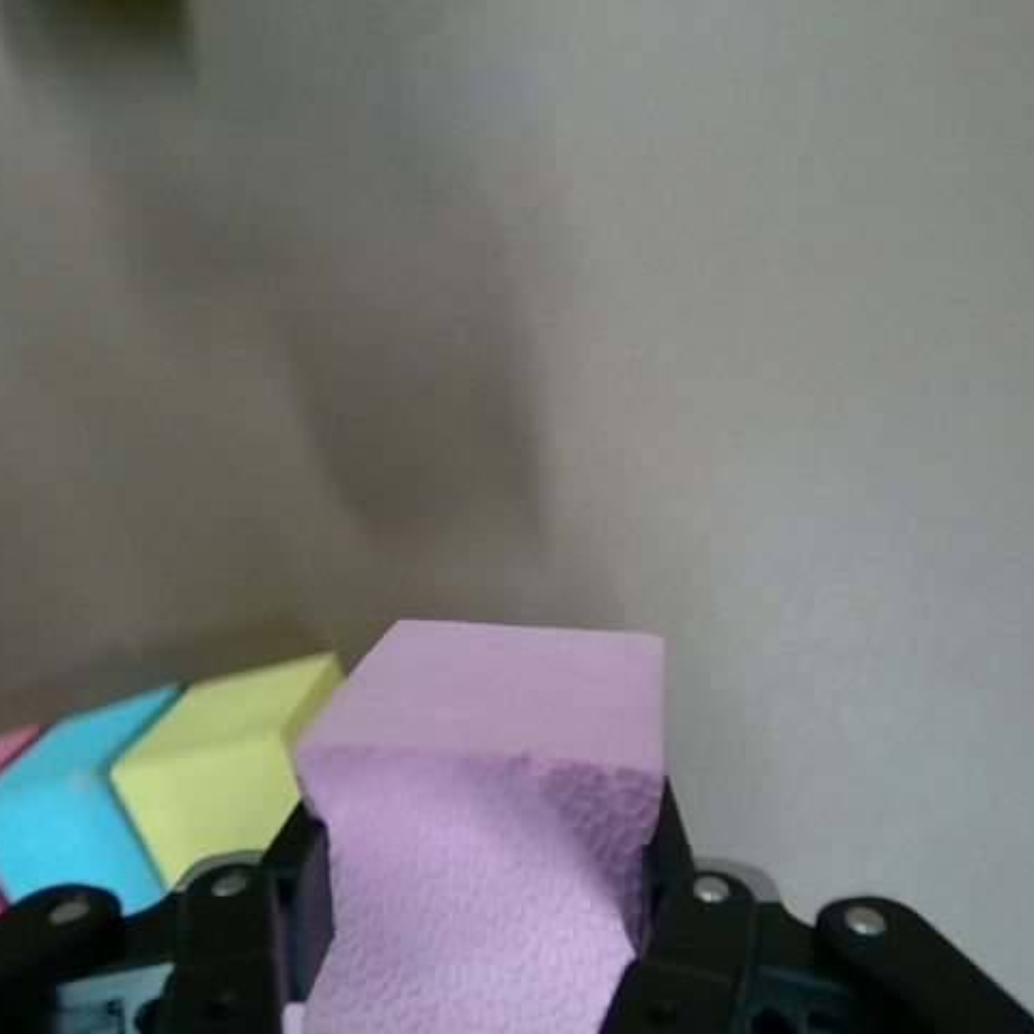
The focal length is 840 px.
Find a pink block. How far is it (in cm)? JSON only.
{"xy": [483, 763], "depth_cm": 12.5}
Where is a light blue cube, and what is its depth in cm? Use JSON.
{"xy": [48, 823], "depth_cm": 28.6}
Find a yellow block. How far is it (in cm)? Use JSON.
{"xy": [205, 785], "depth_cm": 27.5}
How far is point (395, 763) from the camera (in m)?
0.127
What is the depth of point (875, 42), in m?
0.247
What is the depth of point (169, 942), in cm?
10.9
